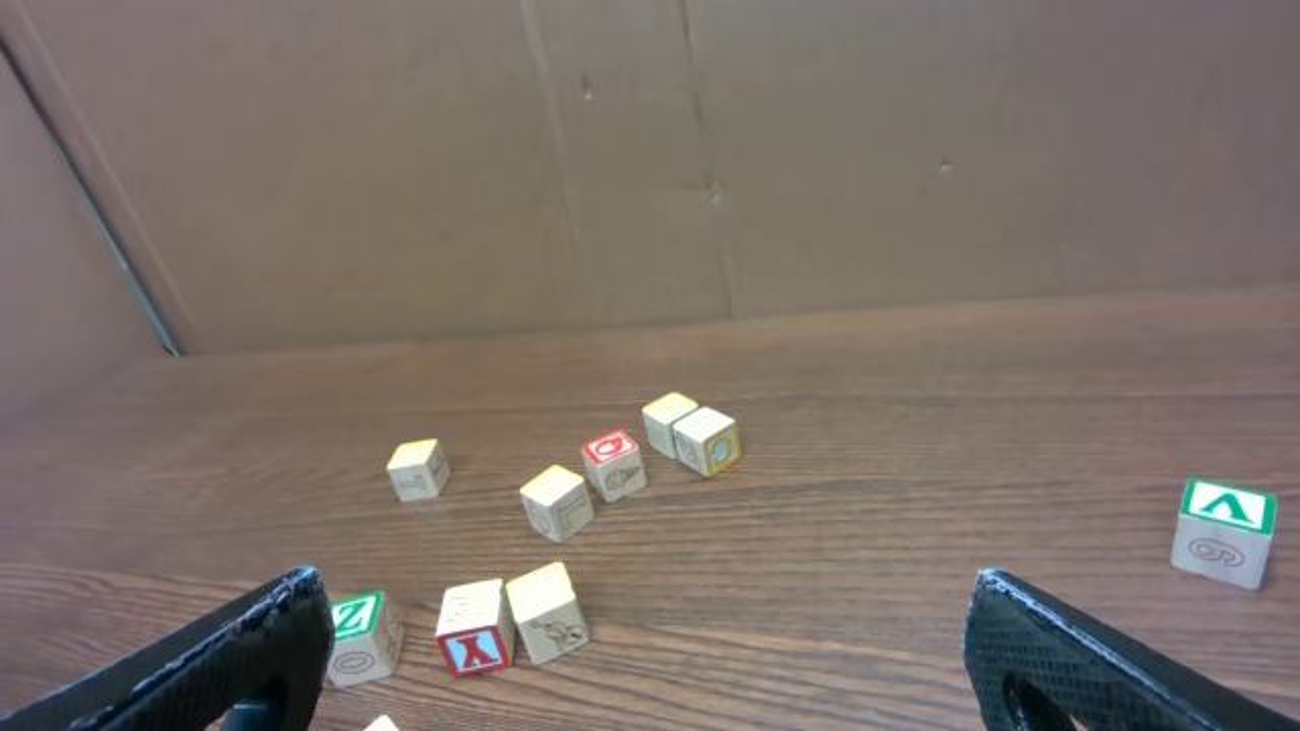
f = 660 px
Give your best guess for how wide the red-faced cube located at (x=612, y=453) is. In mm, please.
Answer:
36 mm
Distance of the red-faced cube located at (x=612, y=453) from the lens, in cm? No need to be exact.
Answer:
42 cm
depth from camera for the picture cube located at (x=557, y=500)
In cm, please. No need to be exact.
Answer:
39 cm
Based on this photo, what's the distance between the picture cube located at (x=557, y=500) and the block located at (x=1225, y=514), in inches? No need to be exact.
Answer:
12 in
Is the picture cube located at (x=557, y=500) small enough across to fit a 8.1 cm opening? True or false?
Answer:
true
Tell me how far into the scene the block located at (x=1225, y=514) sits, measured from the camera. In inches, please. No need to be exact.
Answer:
11 in
